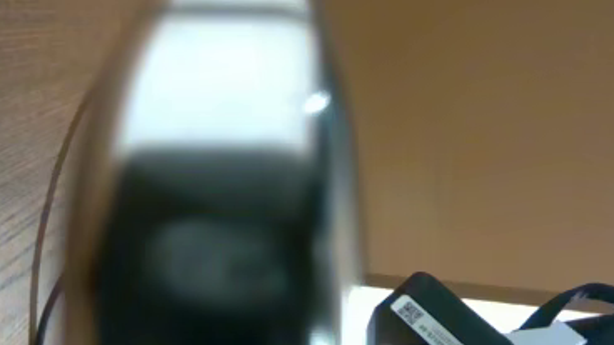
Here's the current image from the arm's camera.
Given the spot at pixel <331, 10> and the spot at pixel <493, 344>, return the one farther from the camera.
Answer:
spot at pixel <331, 10>
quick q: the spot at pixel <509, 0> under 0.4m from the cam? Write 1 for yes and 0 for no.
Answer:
0
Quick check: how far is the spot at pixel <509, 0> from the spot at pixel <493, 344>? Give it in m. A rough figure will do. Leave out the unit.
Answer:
0.80
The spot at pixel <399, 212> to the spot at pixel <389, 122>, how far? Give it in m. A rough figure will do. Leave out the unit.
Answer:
0.17
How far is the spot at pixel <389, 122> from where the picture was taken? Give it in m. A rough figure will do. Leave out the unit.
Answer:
0.95
